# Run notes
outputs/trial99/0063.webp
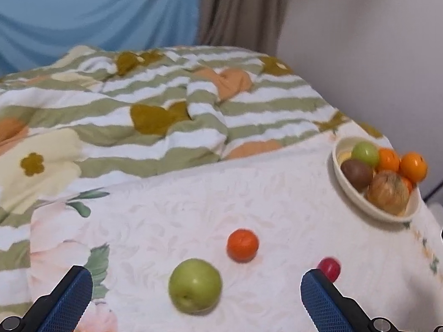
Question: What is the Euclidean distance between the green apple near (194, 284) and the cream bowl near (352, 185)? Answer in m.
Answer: 0.293 m.

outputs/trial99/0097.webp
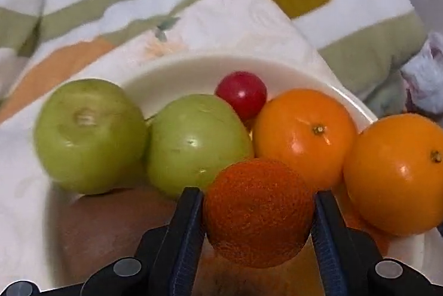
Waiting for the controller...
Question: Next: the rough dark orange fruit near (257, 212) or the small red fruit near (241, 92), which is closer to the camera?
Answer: The rough dark orange fruit.

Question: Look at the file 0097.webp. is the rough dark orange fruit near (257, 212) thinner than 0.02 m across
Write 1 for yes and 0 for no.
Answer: 0

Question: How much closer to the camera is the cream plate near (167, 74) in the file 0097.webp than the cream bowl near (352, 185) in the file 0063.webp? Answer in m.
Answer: 0.150 m.

